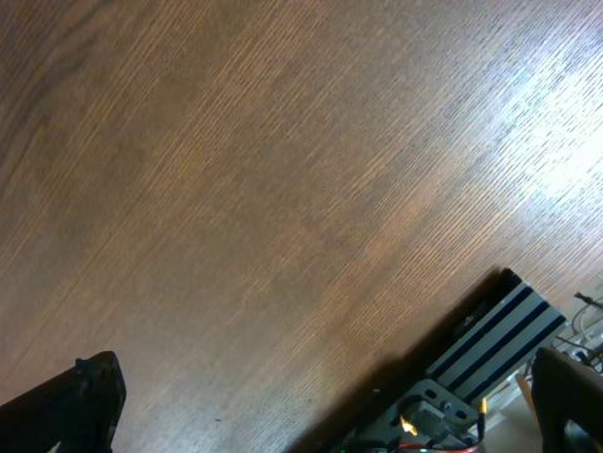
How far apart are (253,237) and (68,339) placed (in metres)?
0.174

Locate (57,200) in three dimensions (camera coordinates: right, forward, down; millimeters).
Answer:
(-170, 290, -18)

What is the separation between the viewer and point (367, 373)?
337 millimetres

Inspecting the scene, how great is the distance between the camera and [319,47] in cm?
25.2

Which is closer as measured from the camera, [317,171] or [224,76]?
[224,76]

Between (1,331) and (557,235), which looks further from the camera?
(1,331)

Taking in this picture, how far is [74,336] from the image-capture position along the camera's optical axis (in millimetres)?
329

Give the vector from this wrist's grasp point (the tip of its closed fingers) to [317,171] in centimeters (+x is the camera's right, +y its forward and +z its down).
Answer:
(0.7, 18.4, -7.2)

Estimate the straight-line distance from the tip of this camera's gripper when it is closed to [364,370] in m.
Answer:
0.261

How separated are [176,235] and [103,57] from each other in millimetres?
124

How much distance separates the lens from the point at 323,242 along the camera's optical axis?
0.975ft

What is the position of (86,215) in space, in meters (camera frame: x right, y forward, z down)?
(-0.152, 0.293, -0.008)

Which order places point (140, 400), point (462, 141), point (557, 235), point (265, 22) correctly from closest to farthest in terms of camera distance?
point (265, 22) < point (462, 141) < point (557, 235) < point (140, 400)

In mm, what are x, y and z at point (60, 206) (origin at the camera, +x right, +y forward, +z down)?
(-169, 291, -14)

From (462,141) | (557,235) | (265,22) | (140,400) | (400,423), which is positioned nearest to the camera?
(265,22)

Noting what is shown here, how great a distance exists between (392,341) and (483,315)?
7.3cm

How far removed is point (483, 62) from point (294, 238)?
17.1 centimetres

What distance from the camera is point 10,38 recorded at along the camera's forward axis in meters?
0.253

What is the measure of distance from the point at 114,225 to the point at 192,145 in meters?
0.084

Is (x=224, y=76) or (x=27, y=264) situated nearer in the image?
(x=224, y=76)

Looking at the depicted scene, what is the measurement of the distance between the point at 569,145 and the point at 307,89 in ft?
0.599

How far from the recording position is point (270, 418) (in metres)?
0.356

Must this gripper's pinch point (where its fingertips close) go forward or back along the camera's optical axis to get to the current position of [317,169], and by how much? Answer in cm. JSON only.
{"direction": "forward", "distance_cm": 18.4}

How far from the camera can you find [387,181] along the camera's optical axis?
0.281 metres

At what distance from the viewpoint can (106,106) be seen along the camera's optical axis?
26.7 centimetres

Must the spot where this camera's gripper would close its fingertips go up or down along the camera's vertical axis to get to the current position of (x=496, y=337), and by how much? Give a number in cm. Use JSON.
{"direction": "down", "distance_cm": 4.8}

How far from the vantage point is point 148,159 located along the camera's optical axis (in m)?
0.278
